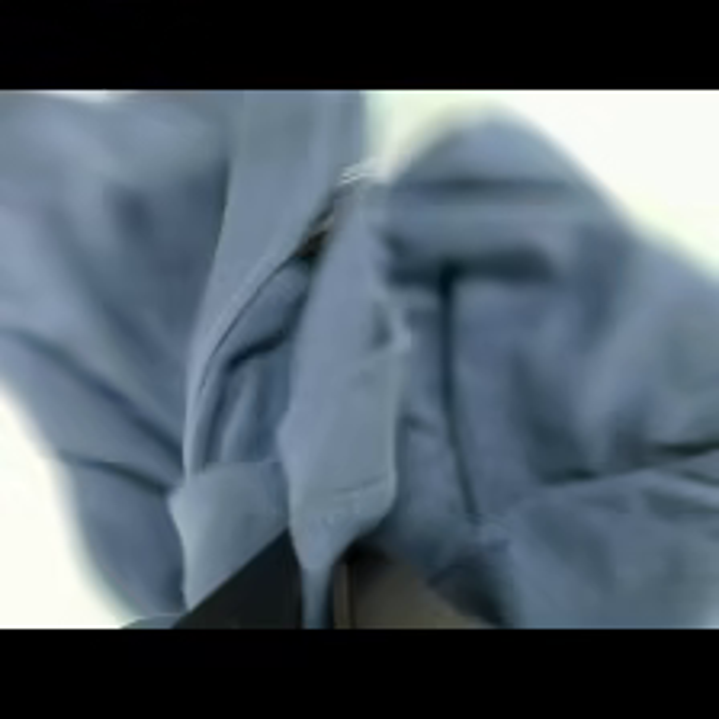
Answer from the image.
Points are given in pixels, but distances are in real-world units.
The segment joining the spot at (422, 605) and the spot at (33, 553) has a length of 255 mm.
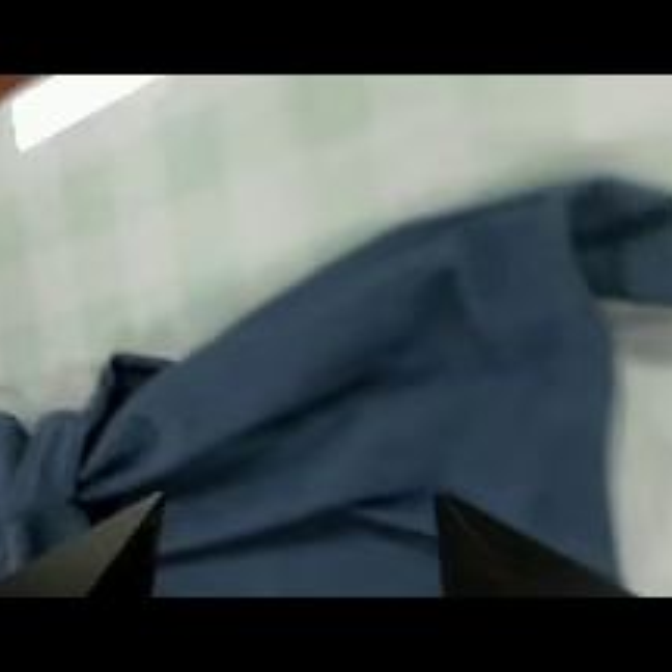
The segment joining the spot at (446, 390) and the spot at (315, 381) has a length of 57 mm.
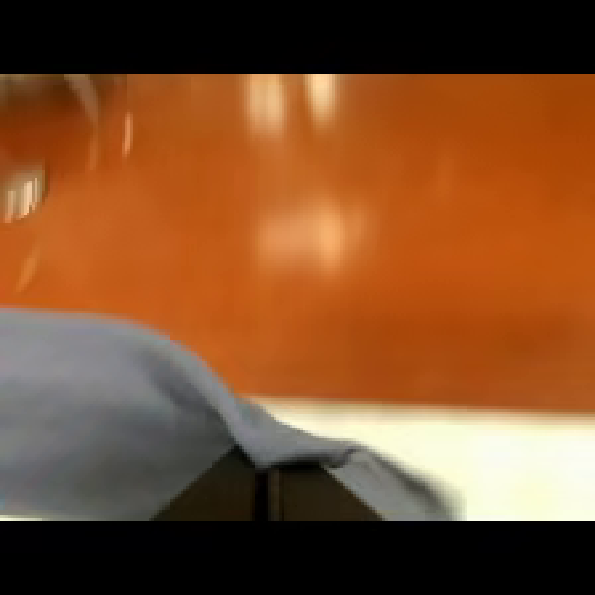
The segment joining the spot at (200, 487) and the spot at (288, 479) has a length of 24 mm.
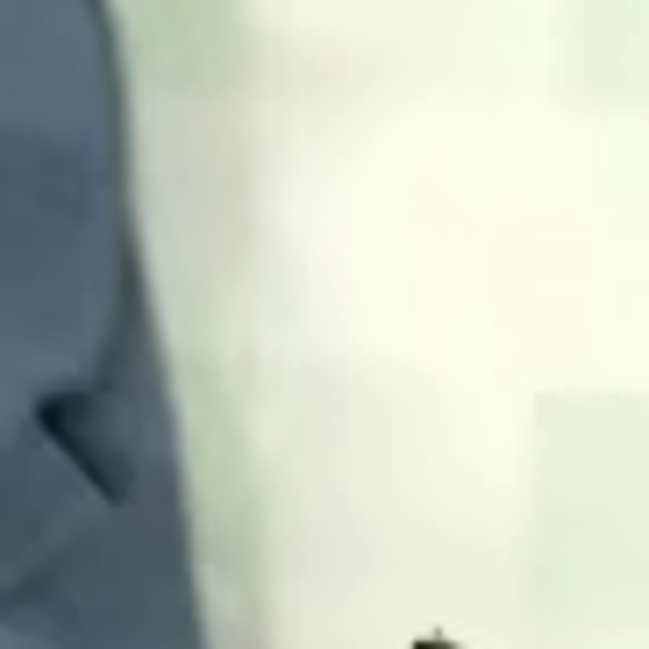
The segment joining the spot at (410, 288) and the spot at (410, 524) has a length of 42 mm.
